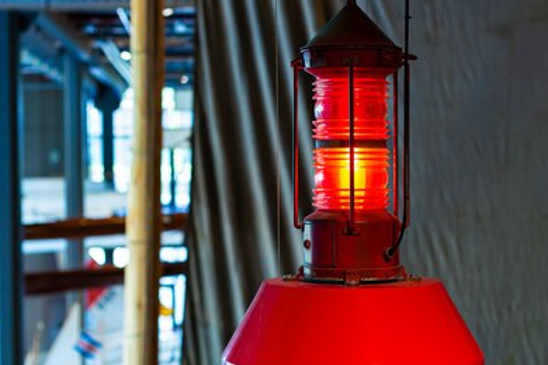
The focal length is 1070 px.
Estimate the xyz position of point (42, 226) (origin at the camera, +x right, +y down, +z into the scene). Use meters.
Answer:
(-1.54, 0.30, 7.14)

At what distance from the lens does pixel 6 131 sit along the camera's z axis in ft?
20.6

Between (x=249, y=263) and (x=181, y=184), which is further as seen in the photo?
(x=181, y=184)

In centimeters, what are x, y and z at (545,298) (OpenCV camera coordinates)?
(62, 26, 244)

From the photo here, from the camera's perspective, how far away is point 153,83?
222cm

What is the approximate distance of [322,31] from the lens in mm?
1142

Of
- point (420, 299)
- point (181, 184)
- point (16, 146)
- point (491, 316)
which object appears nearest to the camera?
point (420, 299)

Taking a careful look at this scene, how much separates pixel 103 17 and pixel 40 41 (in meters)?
0.68

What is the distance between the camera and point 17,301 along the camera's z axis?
20.8 ft

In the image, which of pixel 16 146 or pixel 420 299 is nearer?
pixel 420 299

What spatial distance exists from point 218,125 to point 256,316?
1.42 m

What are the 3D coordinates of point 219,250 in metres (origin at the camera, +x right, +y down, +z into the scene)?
(-0.13, 0.16, 2.50)

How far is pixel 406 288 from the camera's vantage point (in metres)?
1.09

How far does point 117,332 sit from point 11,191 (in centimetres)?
629

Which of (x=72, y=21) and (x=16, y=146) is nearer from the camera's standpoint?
(x=16, y=146)

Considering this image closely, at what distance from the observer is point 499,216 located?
8.02 ft

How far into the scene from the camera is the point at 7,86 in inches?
246

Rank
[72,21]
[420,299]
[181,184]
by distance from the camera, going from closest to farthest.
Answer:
1. [420,299]
2. [72,21]
3. [181,184]

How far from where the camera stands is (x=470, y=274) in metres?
2.45

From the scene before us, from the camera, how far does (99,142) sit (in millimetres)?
16363

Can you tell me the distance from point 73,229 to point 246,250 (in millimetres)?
4844

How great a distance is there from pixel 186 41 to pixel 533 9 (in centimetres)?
895

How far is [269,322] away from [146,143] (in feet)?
3.94
